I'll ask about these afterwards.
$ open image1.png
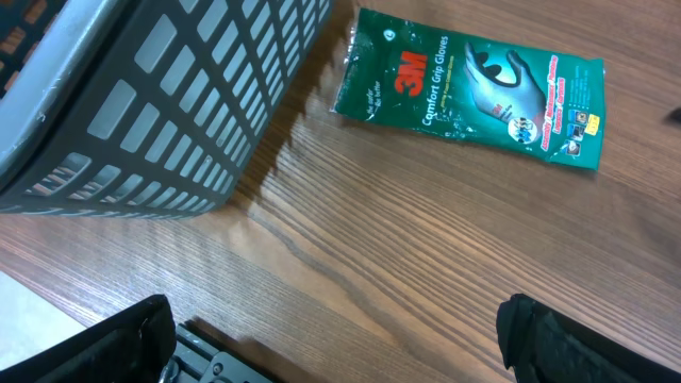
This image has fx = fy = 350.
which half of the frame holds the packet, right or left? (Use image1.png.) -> Right.
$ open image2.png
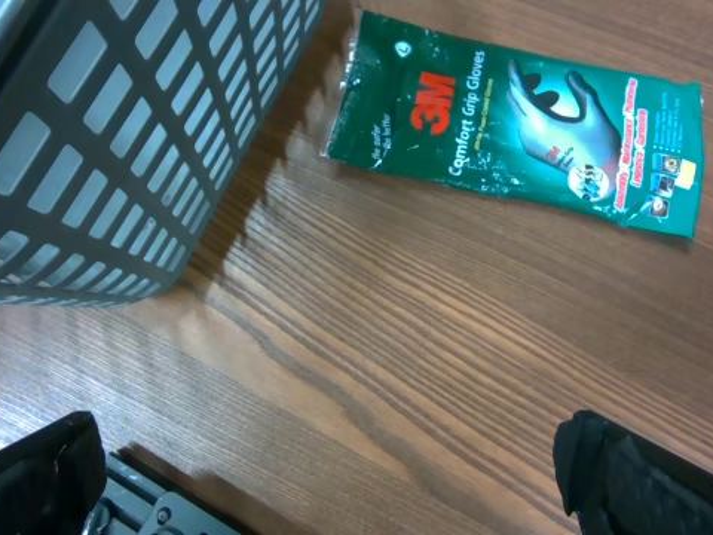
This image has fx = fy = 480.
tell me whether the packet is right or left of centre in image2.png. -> Right.
